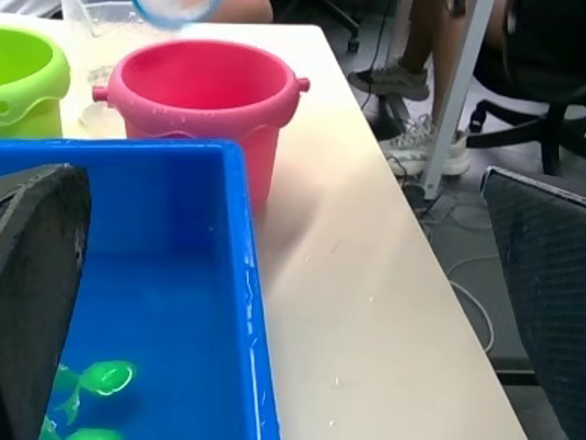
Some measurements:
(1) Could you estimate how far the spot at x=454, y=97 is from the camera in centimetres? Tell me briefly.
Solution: It's 142 centimetres away.
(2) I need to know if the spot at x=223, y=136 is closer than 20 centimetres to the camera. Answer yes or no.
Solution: No.
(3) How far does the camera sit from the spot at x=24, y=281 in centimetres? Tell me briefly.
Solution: Roughly 7 centimetres from the viewpoint.
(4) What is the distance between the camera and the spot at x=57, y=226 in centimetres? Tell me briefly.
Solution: I'd say 8 centimetres.
